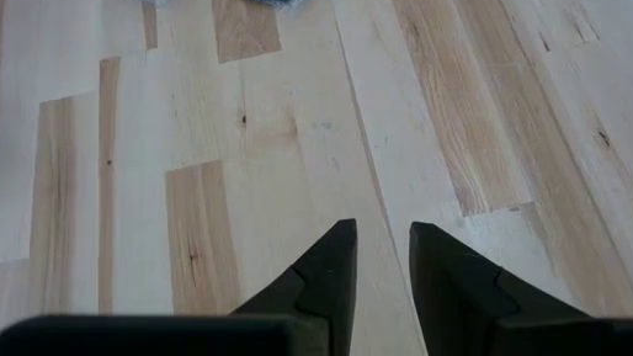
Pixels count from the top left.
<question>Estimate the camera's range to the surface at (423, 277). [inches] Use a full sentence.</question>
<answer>The surface at (423, 277) sits 3.5 in from the camera.</answer>
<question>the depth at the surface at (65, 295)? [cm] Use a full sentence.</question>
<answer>The distance from the camera to the surface at (65, 295) is 25.0 cm.</answer>
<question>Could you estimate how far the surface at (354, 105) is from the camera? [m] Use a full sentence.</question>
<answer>From where the picture was taken, the surface at (354, 105) is about 0.268 m away.</answer>
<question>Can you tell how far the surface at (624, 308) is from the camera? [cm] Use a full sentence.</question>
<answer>Looking through the camera, the surface at (624, 308) is about 20.7 cm away.</answer>
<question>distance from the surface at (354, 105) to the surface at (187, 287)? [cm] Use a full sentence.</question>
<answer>A string stretched from the surface at (354, 105) to the surface at (187, 287) would measure 15.4 cm.</answer>
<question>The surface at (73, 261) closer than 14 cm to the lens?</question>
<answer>No.</answer>
